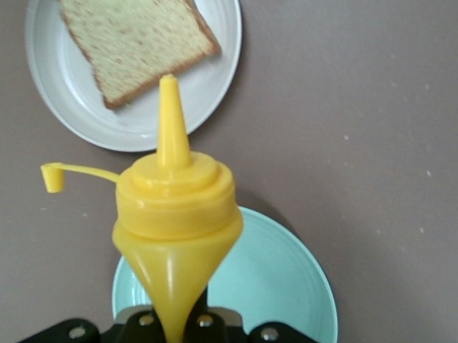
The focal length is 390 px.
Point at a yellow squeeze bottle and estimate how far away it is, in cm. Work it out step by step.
Location: (178, 225)
Opposite edges: (118, 212), (226, 253)
Apparent size = sqrt((226 - 118)^2 + (253 - 212)^2) = 116 px
Real size ≈ 3.5 cm
Depth = focal length * real size / apparent size = 390 * 3.5 / 116 = 11.8 cm
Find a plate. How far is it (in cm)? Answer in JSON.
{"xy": [61, 70], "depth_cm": 37.4}
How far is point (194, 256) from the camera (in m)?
0.113
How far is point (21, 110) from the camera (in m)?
0.398
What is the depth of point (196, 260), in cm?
11.3
